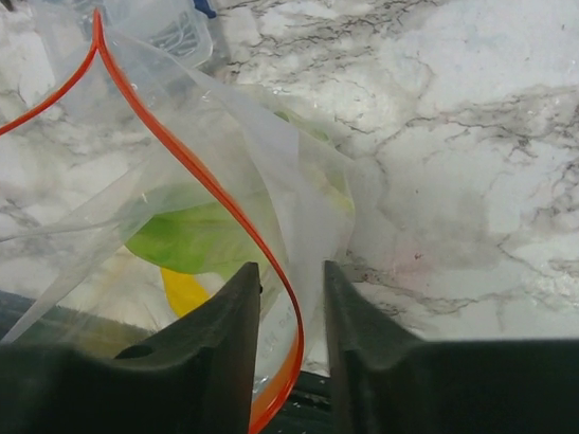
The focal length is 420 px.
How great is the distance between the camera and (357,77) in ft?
0.924

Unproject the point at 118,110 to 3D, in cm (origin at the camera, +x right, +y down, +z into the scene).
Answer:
(-14.9, -9.2, 36.6)

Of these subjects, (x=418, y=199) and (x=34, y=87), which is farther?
(x=34, y=87)

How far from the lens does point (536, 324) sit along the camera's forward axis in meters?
0.258

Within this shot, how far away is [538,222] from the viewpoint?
0.250 meters

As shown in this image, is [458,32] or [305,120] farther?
[305,120]

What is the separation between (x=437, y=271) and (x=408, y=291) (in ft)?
0.083

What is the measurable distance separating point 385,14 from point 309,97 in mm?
74

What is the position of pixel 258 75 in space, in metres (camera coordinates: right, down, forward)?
(-0.023, -0.105, 0.310)

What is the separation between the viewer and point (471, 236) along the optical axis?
0.266 meters

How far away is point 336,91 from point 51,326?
14.69 inches

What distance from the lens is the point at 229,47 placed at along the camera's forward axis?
0.316 metres

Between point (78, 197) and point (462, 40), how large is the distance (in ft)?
1.153

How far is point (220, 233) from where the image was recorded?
214 mm

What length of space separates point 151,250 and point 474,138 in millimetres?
205

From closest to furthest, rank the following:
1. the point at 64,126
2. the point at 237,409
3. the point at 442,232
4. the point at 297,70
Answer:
the point at 237,409 < the point at 442,232 < the point at 297,70 < the point at 64,126

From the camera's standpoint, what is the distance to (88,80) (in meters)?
0.374

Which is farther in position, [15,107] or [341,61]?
[15,107]

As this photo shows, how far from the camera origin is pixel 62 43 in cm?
37.8

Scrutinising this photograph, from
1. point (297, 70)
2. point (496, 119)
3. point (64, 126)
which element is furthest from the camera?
point (64, 126)

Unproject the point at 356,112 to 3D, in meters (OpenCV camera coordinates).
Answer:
(0.046, -0.072, 0.285)

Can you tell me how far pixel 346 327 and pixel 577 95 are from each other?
0.234 meters

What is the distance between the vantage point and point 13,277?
453mm
